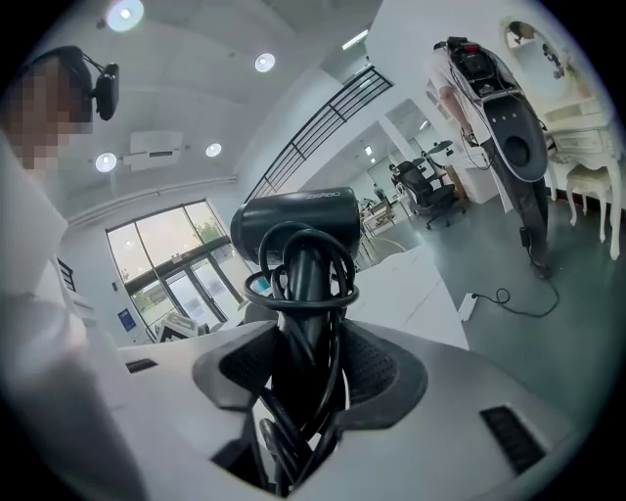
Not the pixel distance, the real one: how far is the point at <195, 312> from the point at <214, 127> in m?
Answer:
Around 5.22 m.
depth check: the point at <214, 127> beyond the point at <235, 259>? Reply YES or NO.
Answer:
NO.
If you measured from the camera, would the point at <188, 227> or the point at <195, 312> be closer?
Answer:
The point at <195, 312>.
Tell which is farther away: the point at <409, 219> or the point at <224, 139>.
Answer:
The point at <224, 139>.
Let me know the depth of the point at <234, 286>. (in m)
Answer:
Around 4.34 m.
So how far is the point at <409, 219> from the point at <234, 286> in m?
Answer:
Around 5.27 m.
